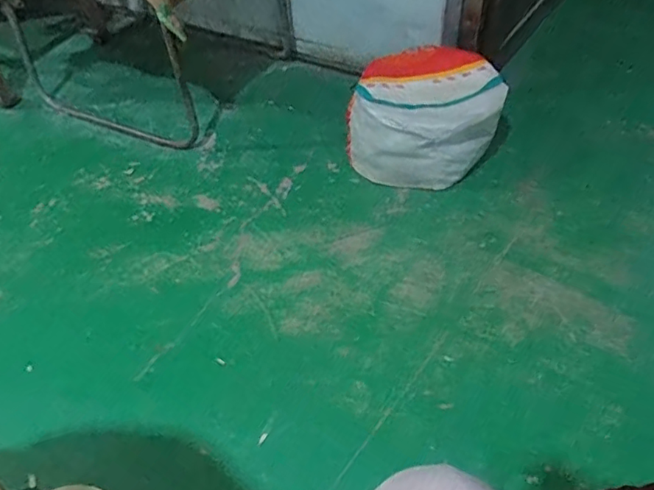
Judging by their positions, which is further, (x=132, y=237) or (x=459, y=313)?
(x=132, y=237)

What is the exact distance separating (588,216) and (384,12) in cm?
70.6

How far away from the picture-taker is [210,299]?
106.8 cm

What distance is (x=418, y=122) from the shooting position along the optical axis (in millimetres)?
1177

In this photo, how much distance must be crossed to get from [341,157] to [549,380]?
0.706 metres

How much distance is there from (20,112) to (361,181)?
3.034ft

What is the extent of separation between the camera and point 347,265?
1.116m

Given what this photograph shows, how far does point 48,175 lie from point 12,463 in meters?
0.705

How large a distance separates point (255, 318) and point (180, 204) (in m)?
0.400

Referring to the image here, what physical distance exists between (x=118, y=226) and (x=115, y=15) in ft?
2.755

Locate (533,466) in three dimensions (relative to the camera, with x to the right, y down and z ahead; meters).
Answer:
(0.309, 0.331, 0.826)

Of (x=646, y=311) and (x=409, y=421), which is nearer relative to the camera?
(x=409, y=421)

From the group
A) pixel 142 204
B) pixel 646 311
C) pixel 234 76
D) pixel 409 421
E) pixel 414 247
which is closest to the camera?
pixel 409 421

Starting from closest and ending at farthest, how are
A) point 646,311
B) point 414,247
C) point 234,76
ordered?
point 646,311, point 414,247, point 234,76

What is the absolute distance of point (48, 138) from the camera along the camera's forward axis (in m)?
1.474

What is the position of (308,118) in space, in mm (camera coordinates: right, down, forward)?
(-45, -318, 1449)

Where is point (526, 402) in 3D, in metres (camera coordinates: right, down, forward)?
(0.324, 0.256, 0.902)

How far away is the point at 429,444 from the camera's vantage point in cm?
86.0

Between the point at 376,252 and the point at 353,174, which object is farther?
the point at 353,174

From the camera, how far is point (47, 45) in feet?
5.794

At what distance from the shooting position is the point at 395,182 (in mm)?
1292

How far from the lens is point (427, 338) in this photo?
100.2 cm

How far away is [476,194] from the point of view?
1.227 meters
